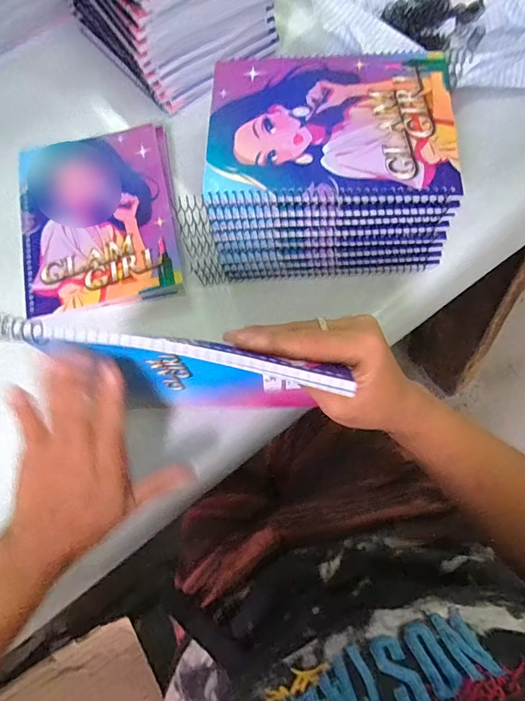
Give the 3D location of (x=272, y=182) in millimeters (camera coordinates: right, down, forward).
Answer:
(7, -131, 329)

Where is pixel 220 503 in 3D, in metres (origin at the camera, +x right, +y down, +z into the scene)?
(-0.052, 0.189, 0.522)

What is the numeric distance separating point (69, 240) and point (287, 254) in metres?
0.21

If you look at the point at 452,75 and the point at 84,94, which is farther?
the point at 84,94

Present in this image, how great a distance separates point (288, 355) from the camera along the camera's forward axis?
0.800 ft

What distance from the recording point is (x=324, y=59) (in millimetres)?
363

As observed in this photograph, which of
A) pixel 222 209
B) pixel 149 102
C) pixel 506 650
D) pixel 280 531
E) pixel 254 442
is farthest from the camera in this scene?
pixel 149 102

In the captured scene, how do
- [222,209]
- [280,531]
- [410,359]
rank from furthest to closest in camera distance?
1. [410,359]
2. [280,531]
3. [222,209]

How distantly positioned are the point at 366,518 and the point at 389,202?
0.970 feet

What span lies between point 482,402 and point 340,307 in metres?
0.94

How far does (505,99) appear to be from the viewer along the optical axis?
0.45 meters

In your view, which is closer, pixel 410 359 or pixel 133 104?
pixel 133 104

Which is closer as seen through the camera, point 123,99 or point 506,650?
point 506,650

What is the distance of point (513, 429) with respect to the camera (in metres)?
1.13

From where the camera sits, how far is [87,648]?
0.48 meters

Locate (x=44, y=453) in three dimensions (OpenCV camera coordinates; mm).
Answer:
(-149, 70, 289)

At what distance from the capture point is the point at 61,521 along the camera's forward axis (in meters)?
0.29

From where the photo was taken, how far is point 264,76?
1.196 ft

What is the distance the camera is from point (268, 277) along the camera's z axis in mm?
400

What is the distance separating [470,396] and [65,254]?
1096 millimetres

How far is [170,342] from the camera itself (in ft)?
0.77

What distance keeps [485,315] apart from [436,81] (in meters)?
0.55

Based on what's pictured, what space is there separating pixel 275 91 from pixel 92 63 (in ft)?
0.94
